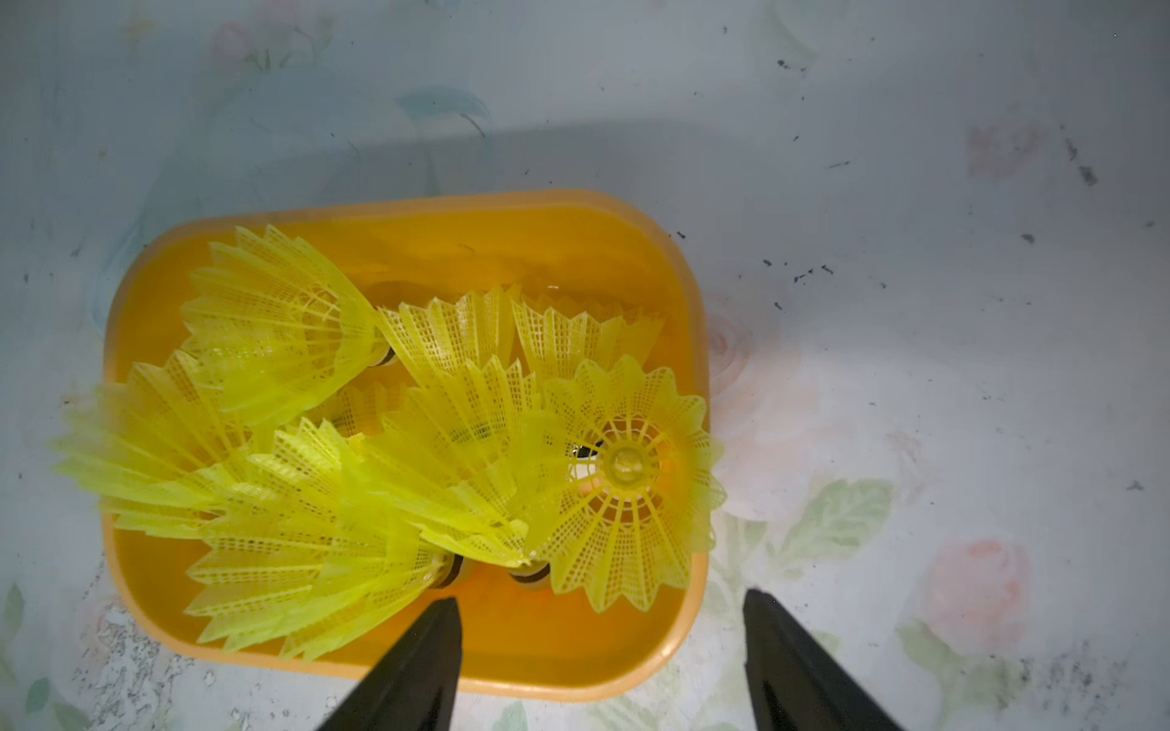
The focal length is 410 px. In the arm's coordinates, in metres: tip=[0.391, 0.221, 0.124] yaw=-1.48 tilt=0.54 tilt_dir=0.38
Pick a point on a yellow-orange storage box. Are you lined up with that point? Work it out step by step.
Yellow-orange storage box: pixel (444, 221)
Going straight down, the gripper lands at: (629, 499)
Offset right in the image ~ -0.065 m
Offset up in the image ~ 0.109 m
Image right, in the arm's axes = (cos(yaw), sin(yaw)) = (cos(-1.48), sin(-1.48)) = (0.091, -0.996)
Image up, in the arm's axes = (-sin(yaw), cos(yaw)) = (0.996, 0.091)
Move = offset right * image right + offset up * image up = -0.065 * (0.091, -0.996) + 0.109 * (0.996, 0.091) = (0.103, 0.075) m
Target = tip + move = (0.391, 0.221) + (0.103, 0.075) = (0.494, 0.296) m
Distance to move = sqrt(0.103**2 + 0.075**2) = 0.127 m
Lined up (within 0.02 m)? 0.127 >= 0.02, so no
